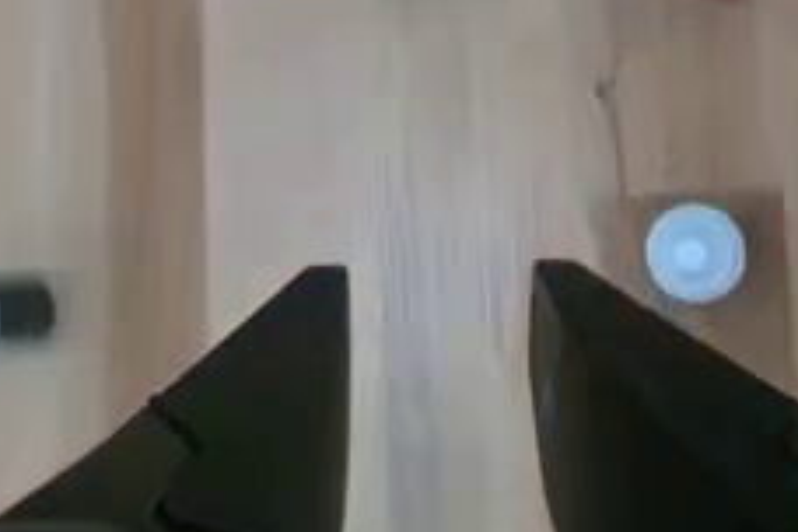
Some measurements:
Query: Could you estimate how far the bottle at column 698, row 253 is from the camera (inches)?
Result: Approx. 7.9 inches
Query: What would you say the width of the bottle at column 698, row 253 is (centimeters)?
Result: Approx. 1.8 centimeters
